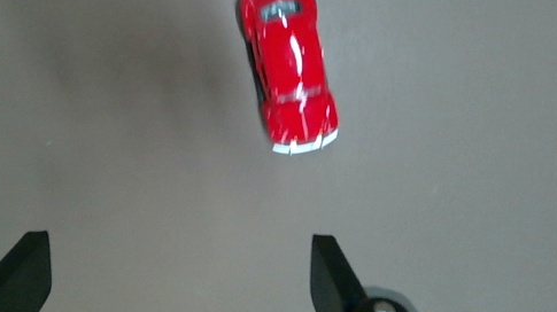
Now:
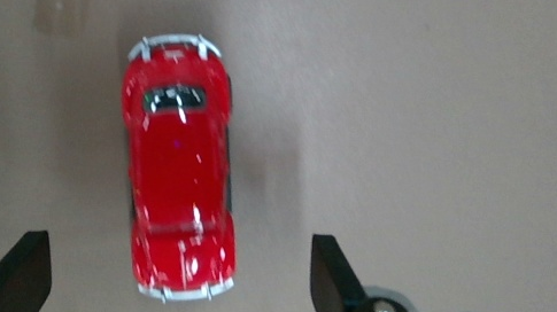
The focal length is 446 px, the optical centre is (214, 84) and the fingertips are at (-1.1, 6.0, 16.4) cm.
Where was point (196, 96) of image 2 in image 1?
[291, 8]
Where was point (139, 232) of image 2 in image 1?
[269, 106]
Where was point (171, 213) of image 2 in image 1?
[291, 87]
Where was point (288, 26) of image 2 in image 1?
out of view
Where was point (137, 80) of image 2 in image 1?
[250, 5]
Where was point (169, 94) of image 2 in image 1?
[272, 11]
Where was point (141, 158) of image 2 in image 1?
[263, 56]
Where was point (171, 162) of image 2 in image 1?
[284, 54]
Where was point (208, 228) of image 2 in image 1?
[317, 93]
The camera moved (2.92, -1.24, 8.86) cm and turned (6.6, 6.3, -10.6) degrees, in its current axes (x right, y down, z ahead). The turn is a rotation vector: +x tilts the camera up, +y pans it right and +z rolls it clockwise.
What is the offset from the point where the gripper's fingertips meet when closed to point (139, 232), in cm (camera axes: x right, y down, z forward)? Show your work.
Match in image 1: (269, 106)
Lens distortion: small
Without the rotation = (269, 106) rotated by (-6.6, -6.3, 10.6) degrees = (211, 163)
Parallax in x = 211 − 139 = 72 px
Pixels from centre = 211 − 214 = -3 px
Depth = (focal length × move right − pixels from centre × move ahead) ÷ parallax = (446 × 2.92 − (-3) × 8.86) ÷ 72 = (1302.32 − (-26.58)) ÷ 72 = 1328.9 ÷ 72 = 18.5 cm
Right of the camera = (x − centre x) × depth ÷ focal length = (139 − 214) × 18.5 ÷ 446 = -3.1 cm
Down from the camera = (y − centre y) × depth ÷ focal length = (232 − 84) × 18.5 ÷ 446 = 6.1 cm
From the fingertips = (right, down, depth) − fingertips = (-3.1, 6.1, 18.5) − (-1.1, 6.0, 16.4) = (-2.0, 0.1, 2.1) cm
Between the fingers? no
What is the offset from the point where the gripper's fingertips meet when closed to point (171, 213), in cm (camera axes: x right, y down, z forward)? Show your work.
Match in image 1: (291, 87)
Lens distortion: small
Without the rotation = (291, 87) rotated by (-6.6, -6.3, 10.6) degrees = (235, 148)
Parallax in y = 148 − 213 = -65 px
Pixels from centre = 148 − 84 = 64 px
Depth = (focal length × move down − pixels from centre × move ahead) ÷ parallax = (446 × (-1.24) − 64 × 8.86) ÷ (-65) = (-553.04 − 567.04) ÷ (-65) = -1120.08 ÷ (-65) = 17.2 cm
Right of the camera = (x − centre x) × depth ÷ focal length = (171 − 214) × 17.2 ÷ 446 = -1.7 cm
Down from the camera = (y − centre y) × depth ÷ focal length = (213 − 84) × 17.2 ÷ 446 = 5.0 cm
From the fingertips = (right, down, depth) − fingertips = (-1.7, 5.0, 17.2) − (-1.1, 6.0, 16.4) = (-0.6, -1.0, 0.8) cm
Between the fingers? maybe
